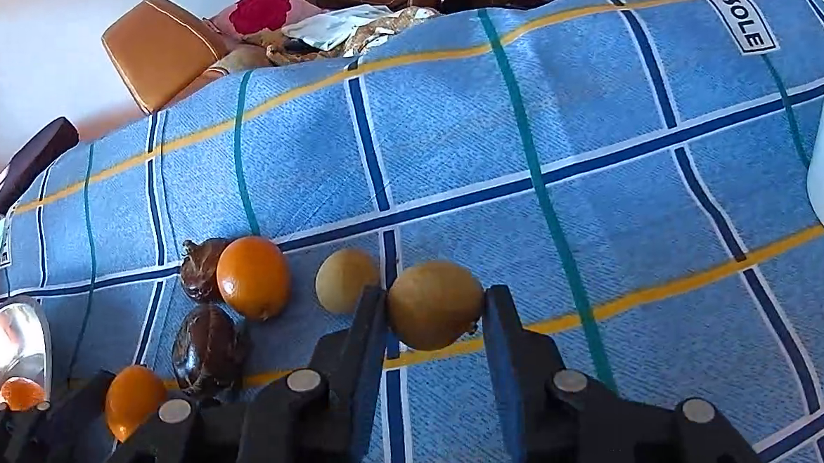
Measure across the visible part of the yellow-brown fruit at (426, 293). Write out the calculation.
Real size ≈ 2.3 cm
Edge pixels: (409, 268), (457, 338)
Size in pixels = √((457 − 409)² + (338 − 268)²) = 85 px
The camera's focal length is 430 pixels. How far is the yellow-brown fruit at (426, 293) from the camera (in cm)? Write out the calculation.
Distance from the camera = focal length × real size / size in pixels = 430 × 2.3 / 85 = 11.6 cm
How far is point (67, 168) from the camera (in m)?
0.27
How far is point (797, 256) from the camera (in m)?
0.14
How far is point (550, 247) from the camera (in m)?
0.19
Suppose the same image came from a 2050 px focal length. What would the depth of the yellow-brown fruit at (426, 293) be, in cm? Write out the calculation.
Distance from the camera = focal length × real size / size in pixels = 2050 × 2.3 / 85 = 55.5 cm
